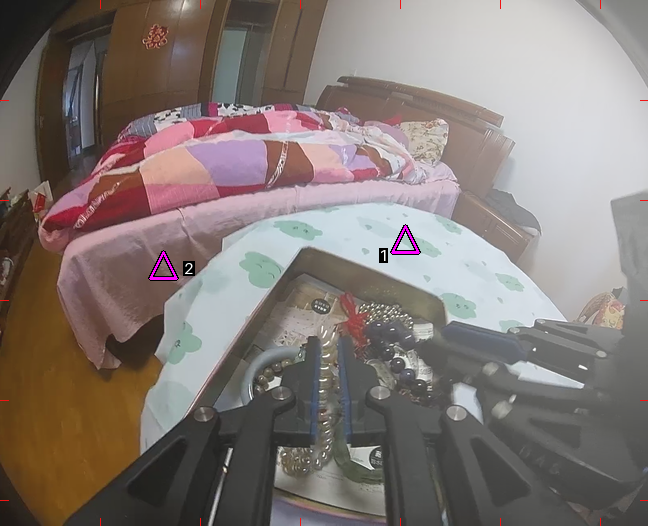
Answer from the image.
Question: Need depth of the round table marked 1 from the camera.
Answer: Depth: 37.5 centimeters.

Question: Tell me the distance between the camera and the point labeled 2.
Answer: About 58.5 centimeters from the camera.

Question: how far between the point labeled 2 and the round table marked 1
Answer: Approximately 60.4 centimeters.

